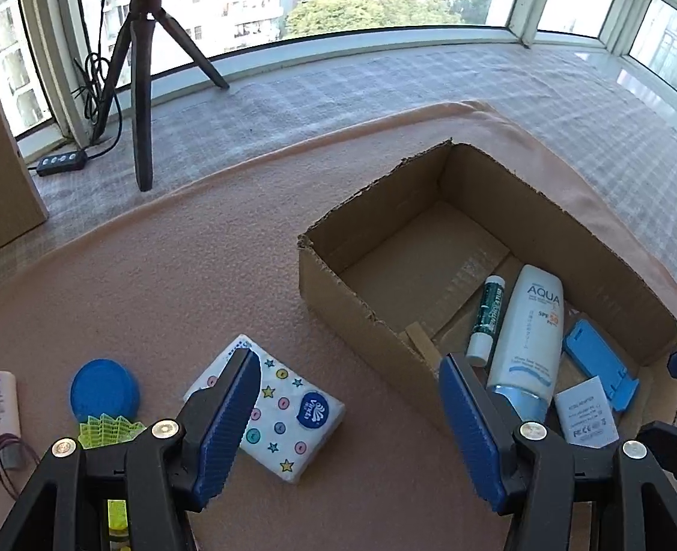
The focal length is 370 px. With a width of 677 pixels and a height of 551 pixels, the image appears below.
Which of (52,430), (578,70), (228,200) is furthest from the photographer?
(578,70)

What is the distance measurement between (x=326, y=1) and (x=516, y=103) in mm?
331

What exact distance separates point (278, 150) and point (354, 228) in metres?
0.147

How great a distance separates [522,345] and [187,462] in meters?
0.211

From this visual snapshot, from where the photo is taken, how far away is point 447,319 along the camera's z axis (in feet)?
0.825

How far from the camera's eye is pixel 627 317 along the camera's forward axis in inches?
9.09

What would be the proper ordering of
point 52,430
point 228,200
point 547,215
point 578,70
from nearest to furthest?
point 52,430 < point 547,215 < point 228,200 < point 578,70

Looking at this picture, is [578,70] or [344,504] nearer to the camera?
[344,504]

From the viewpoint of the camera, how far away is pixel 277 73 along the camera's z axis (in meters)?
0.448

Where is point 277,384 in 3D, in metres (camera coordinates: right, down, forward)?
(-0.034, 0.060, 0.195)

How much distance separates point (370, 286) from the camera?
0.860 feet

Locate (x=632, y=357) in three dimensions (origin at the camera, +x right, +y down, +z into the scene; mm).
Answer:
(249, 73, 237)

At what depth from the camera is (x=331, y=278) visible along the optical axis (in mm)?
192

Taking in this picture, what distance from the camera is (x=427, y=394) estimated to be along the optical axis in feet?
0.619

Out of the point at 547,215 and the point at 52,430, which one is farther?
the point at 547,215

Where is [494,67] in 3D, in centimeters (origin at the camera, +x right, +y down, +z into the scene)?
(28.1, -37.5, 55.0)

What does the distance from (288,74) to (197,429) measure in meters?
0.485

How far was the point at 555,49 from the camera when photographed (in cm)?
72.5

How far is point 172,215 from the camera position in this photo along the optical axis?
29.1 cm

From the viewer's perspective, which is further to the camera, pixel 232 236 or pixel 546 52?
pixel 546 52

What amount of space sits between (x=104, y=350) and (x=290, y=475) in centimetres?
15.6

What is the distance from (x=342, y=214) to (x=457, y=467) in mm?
174

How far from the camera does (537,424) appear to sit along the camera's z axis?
0.075m
